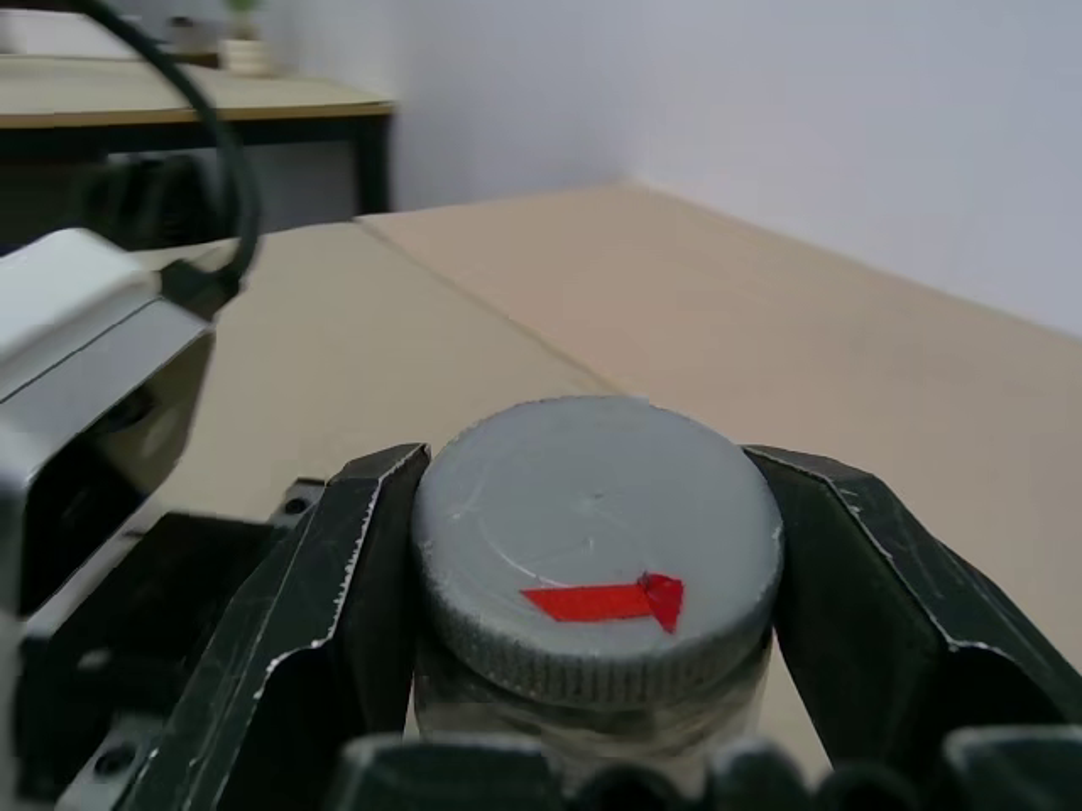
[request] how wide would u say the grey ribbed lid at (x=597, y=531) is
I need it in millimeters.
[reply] 42 millimeters
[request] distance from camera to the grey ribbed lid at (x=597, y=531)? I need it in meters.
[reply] 0.079 meters
